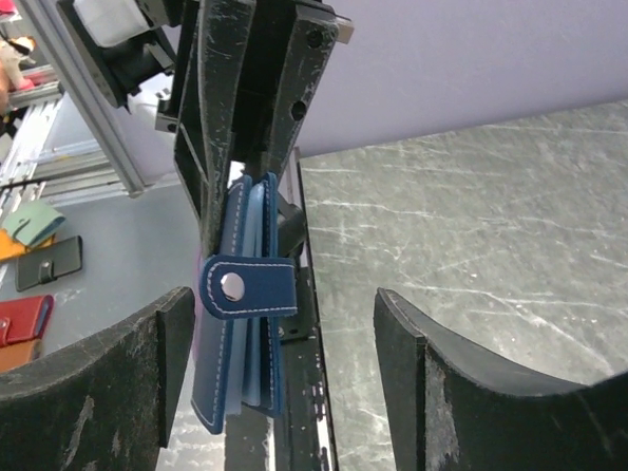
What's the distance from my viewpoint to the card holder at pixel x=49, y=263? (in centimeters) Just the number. 72.8
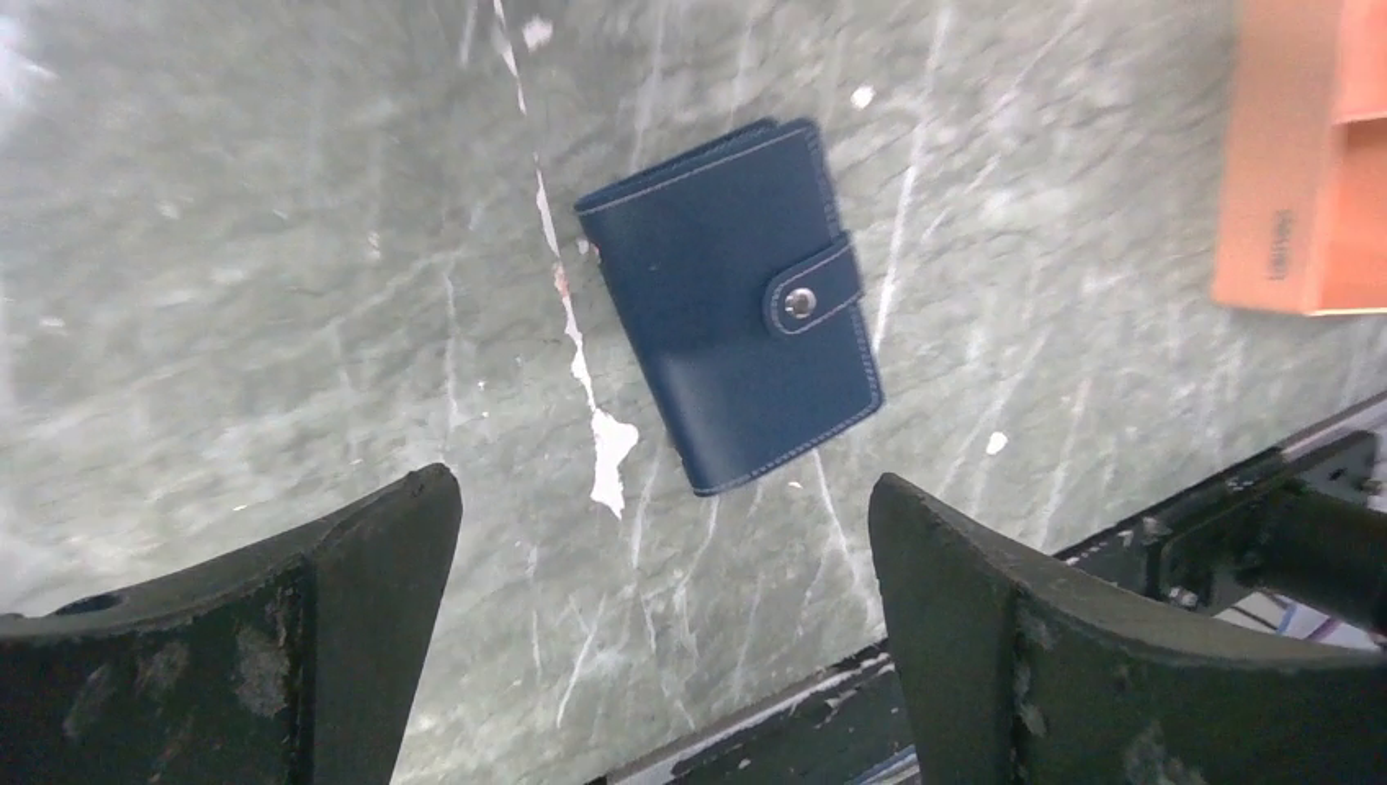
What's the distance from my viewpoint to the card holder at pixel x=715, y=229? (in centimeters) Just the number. 21.1
